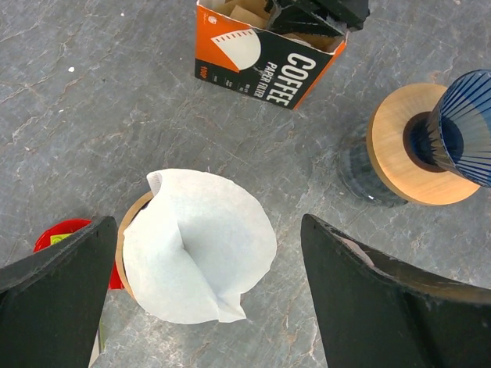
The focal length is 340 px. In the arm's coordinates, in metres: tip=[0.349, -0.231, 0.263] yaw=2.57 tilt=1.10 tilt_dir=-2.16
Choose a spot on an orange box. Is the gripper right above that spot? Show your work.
Orange box: at (263, 63)
Going straight down, the gripper lands at: (201, 238)
Offset right in the picture ≈ 0.063 m
Offset up in the picture ≈ 0.179 m
Picture right, in the arm's axes = (cos(yaw), sin(yaw)) = (cos(2.57), sin(2.57)) = (-0.841, 0.541)
Picture up, in the arm's axes = (-sin(yaw), cos(yaw)) = (-0.541, -0.841)
Move = offset right * picture right + offset up * picture up = 0.063 * (-0.841, 0.541) + 0.179 * (-0.541, -0.841) = (-0.150, -0.116) m
Goal = tip + move = (0.349, -0.231) + (-0.150, -0.116) = (0.199, -0.347) m
Length of the move = sqrt((-0.150)^2 + (-0.116)^2) = 0.190 m
Lined up (within 0.02 m)? 0.190 >= 0.02, so no
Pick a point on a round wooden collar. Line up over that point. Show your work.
Round wooden collar: at (428, 186)
Going straight down, the gripper lands at: (201, 238)
Offset right in the picture ≈ 0.209 m
Offset up in the picture ≈ 0.048 m
Picture right, in the arm's axes = (cos(yaw), sin(yaw)) = (cos(2.57), sin(2.57)) = (-0.841, 0.541)
Picture up, in the arm's axes = (-sin(yaw), cos(yaw)) = (-0.541, -0.841)
Move = offset right * picture right + offset up * picture up = 0.209 * (-0.841, 0.541) + 0.048 * (-0.541, -0.841) = (-0.202, 0.073) m
Goal = tip + move = (0.349, -0.231) + (-0.202, 0.073) = (0.147, -0.158) m
Length of the move = sqrt((-0.202)^2 + 0.073^2) = 0.215 m
Lined up to begin with (within 0.02 m)? 0.215 >= 0.02, so no
